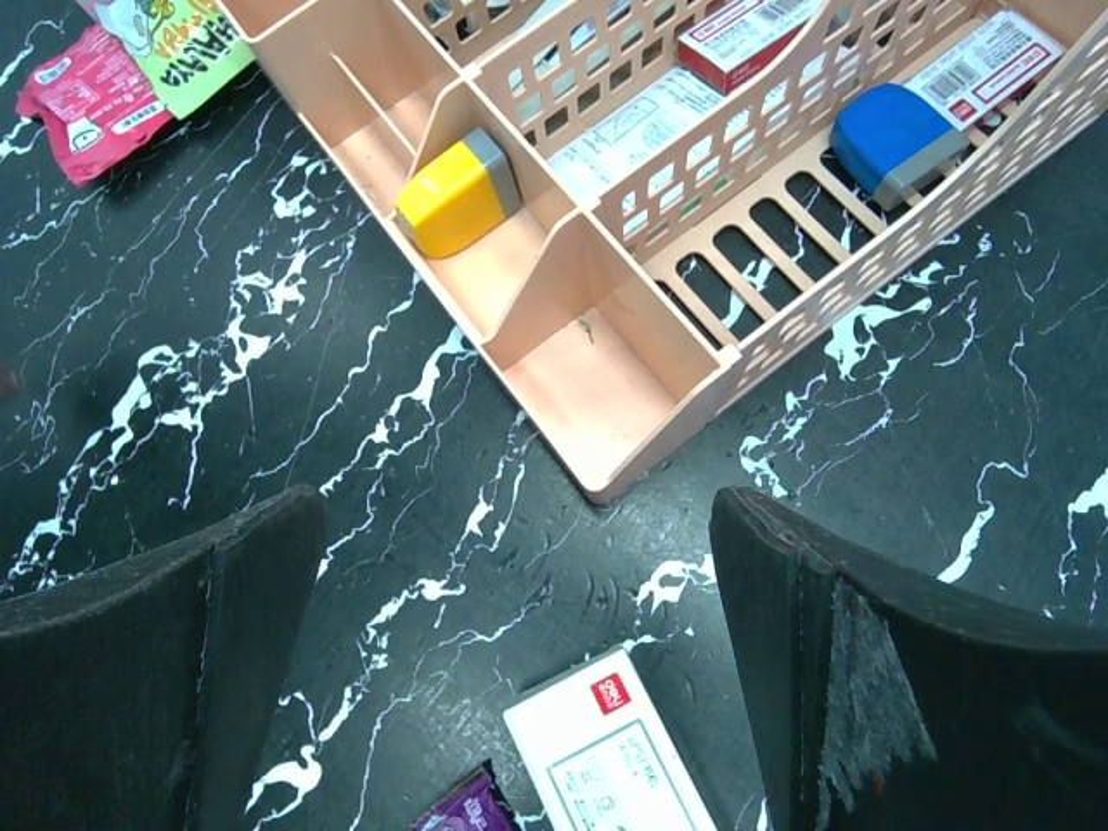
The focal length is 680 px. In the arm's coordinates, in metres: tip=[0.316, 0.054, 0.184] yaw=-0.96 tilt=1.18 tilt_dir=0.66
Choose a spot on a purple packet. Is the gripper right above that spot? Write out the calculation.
Purple packet: at (459, 804)
Where the gripper would land: (576, 566)
Offset right in the image ≈ -0.050 m
Offset up in the image ≈ -0.098 m
Image right, in the arm's axes = (cos(yaw), sin(yaw)) = (cos(-0.96), sin(-0.96)) = (0.574, -0.819)
Image up, in the arm's axes = (-sin(yaw), cos(yaw)) = (0.819, 0.574)
Move = offset right · image right + offset up · image up = -0.050 · (0.574, -0.819) + (-0.098) · (0.819, 0.574) = (-0.109, -0.015) m
Target = tip + move = (0.316, 0.054) + (-0.109, -0.015) = (0.207, 0.039) m
Distance to move = √((-0.109)² + (-0.015)²) = 0.110 m
Lined up (within 0.02 m)? 0.110 ≥ 0.02, so no
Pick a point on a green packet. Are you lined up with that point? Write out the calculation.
Green packet: at (186, 47)
Where the gripper would land: (576, 566)
Offset right in the image ≈ -0.221 m
Offset up in the image ≈ 0.298 m
Image right, in the arm's axes = (cos(yaw), sin(yaw)) = (cos(-0.96), sin(-0.96)) = (0.574, -0.819)
Image up, in the arm's axes = (-sin(yaw), cos(yaw)) = (0.819, 0.574)
Move = offset right · image right + offset up · image up = -0.221 · (0.574, -0.819) + 0.298 · (0.819, 0.574) = (0.117, 0.352) m
Target = tip + move = (0.316, 0.054) + (0.117, 0.352) = (0.433, 0.406) m
Distance to move = √(0.117² + 0.352²) = 0.371 m
Lined up (within 0.02 m)? 0.371 ≥ 0.02, so no
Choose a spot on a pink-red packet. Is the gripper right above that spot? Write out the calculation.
Pink-red packet: at (94, 99)
Where the gripper would land: (576, 566)
Offset right in the image ≈ -0.277 m
Offset up in the image ≈ 0.271 m
Image right, in the arm's axes = (cos(yaw), sin(yaw)) = (cos(-0.96), sin(-0.96)) = (0.574, -0.819)
Image up, in the arm's axes = (-sin(yaw), cos(yaw)) = (0.819, 0.574)
Move = offset right · image right + offset up · image up = -0.277 · (0.574, -0.819) + 0.271 · (0.819, 0.574) = (0.063, 0.382) m
Target = tip + move = (0.316, 0.054) + (0.063, 0.382) = (0.379, 0.436) m
Distance to move = √(0.063² + 0.382²) = 0.387 m
Lined up (within 0.02 m)? 0.387 ≥ 0.02, so no
